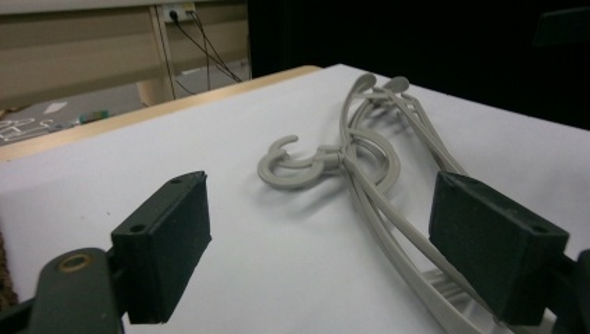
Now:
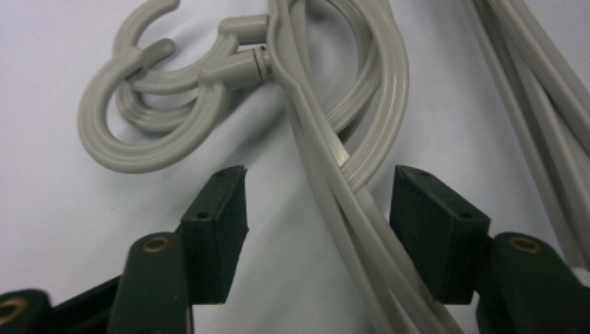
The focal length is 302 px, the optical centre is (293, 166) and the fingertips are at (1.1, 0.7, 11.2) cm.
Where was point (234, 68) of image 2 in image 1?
[329, 157]
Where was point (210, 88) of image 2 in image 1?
[318, 162]
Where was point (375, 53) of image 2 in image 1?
[386, 162]
